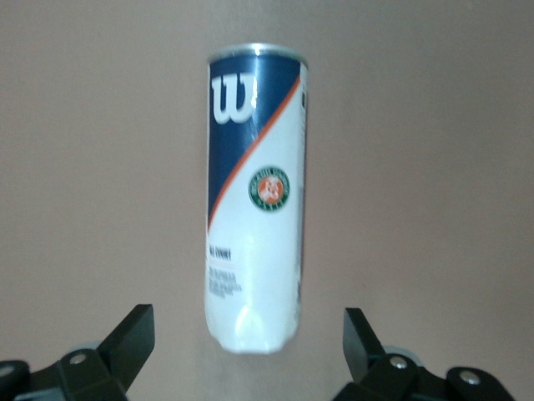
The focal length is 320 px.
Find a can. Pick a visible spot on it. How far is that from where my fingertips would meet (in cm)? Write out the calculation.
Where the fingertips would meet: pixel (249, 326), depth: about 16.4 cm
Can: pixel (254, 196), depth: about 21.5 cm
Ahead = object depth - fingertip depth = 21.5 - 16.4 = 5.1 cm
Right of the fingertips: about 0.1 cm
Down from the fingertips: about -6.7 cm
Straight-line distance = sqrt(ahead^2 + right^2 + down^2) = sqrt(5.1^2 + 0.1^2 + (-6.7)^2) = 8.4 cm
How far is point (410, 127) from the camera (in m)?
0.281
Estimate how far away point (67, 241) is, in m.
0.295
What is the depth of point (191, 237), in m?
0.292
